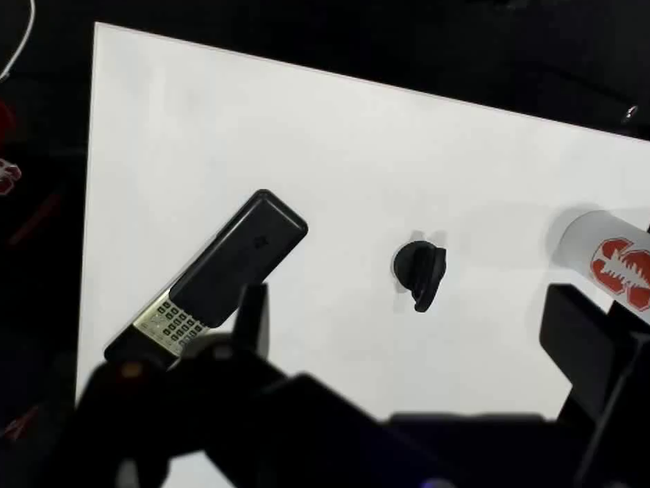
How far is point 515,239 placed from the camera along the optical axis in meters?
0.72

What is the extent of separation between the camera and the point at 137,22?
1.25 metres

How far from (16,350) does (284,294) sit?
336 millimetres

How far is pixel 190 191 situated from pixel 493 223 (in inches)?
16.03

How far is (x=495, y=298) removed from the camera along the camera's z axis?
29.79 inches

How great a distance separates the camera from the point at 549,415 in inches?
34.27

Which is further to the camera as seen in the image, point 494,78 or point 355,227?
point 494,78

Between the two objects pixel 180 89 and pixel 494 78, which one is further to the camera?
pixel 494 78

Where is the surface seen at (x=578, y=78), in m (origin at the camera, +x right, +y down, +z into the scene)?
(0.720, -0.471, 1.478)

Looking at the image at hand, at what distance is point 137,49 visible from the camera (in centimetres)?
55.1

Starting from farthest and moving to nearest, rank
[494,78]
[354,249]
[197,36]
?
[494,78]
[197,36]
[354,249]

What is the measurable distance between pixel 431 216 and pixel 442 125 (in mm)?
121

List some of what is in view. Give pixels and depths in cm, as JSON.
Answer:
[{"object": "bottle", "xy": [627, 272], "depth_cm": 61.4}, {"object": "lid", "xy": [417, 268], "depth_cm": 67.7}]

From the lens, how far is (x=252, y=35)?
51.18 inches

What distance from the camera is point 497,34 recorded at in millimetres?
1394

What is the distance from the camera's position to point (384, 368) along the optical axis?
775 mm

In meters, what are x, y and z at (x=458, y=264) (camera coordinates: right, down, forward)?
(0.188, 0.028, 0.724)

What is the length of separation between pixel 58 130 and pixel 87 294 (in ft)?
2.81
